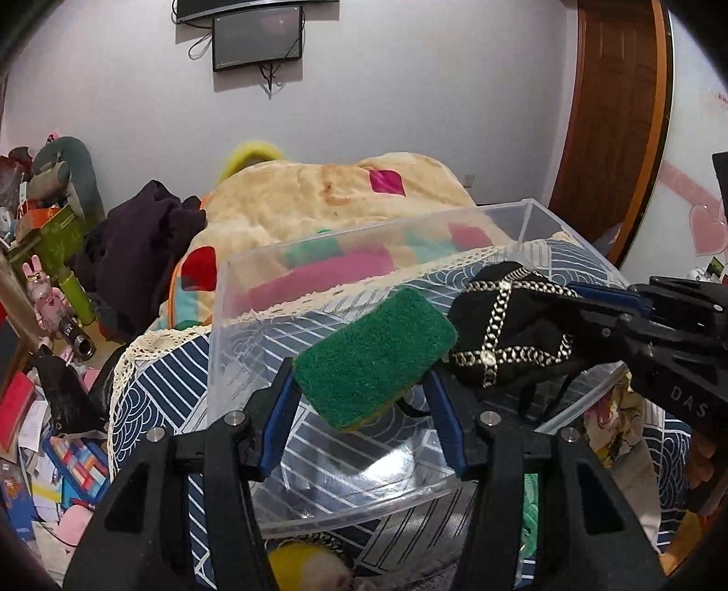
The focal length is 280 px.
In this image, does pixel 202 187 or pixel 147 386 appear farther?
pixel 202 187

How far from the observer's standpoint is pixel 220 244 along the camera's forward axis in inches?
18.69

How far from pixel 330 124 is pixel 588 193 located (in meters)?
1.81

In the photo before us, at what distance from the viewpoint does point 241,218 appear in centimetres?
53.6

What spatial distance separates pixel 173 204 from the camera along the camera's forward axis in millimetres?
477

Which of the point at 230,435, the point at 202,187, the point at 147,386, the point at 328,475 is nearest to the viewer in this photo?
the point at 230,435

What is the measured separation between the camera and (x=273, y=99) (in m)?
1.02

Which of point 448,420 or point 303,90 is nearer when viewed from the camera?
point 448,420

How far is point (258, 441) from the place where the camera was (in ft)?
0.23

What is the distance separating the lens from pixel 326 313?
0.23 m

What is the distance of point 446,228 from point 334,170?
1.664 ft

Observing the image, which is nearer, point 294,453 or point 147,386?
point 294,453

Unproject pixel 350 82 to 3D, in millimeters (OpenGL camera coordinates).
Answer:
(-66, 1019, -1069)

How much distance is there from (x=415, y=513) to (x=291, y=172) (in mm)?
674

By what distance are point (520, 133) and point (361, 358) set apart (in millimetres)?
2077

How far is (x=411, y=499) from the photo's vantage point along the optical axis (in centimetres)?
7.4

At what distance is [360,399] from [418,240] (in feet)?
0.49

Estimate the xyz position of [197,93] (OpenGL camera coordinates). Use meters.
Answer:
(-0.757, 0.916, -0.865)

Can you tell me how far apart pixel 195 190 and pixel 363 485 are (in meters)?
1.49

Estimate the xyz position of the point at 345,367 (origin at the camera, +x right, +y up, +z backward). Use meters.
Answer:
(-0.007, -0.026, -0.100)

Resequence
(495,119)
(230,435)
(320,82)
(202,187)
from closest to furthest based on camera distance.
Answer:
1. (230,435)
2. (320,82)
3. (202,187)
4. (495,119)

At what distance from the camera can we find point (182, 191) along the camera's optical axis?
114.5cm

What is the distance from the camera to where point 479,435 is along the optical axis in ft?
0.23
